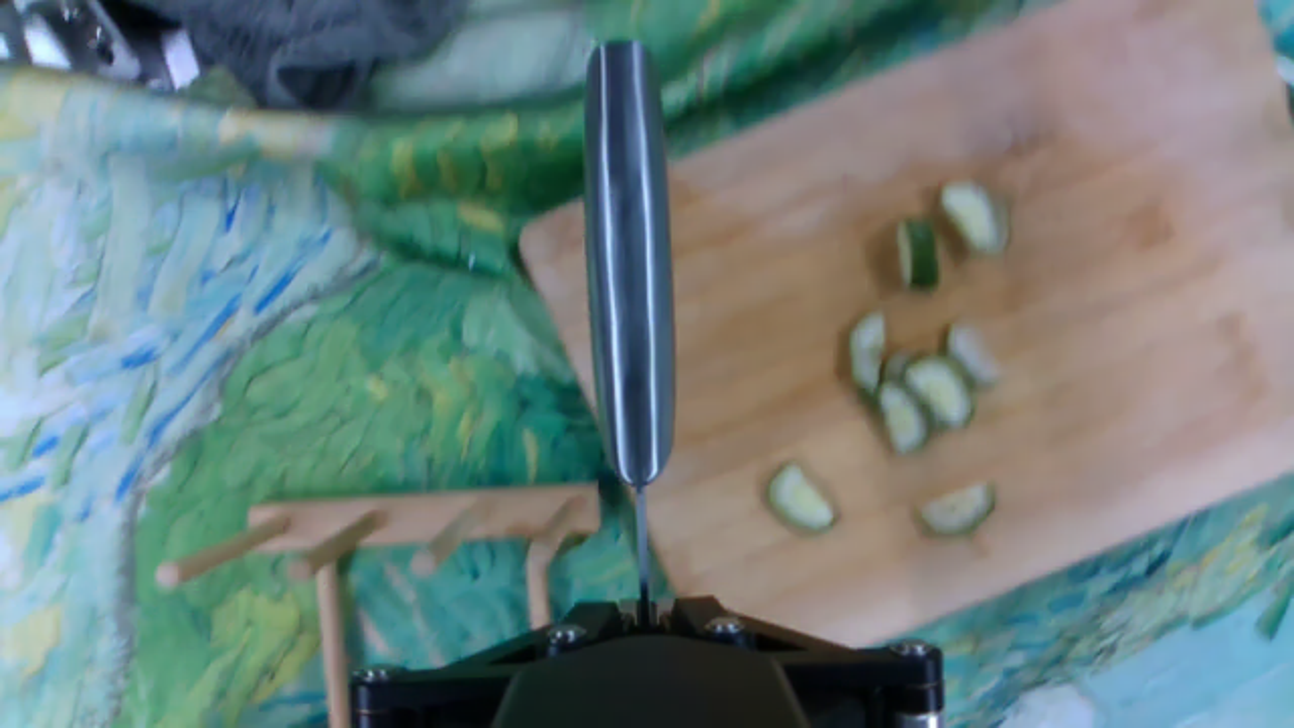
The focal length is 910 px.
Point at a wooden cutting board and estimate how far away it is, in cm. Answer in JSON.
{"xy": [1102, 108], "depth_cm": 39.9}
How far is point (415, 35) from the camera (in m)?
0.399
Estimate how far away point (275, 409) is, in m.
0.424
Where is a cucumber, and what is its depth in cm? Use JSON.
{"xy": [933, 375], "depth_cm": 39.4}
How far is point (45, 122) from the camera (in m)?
0.402
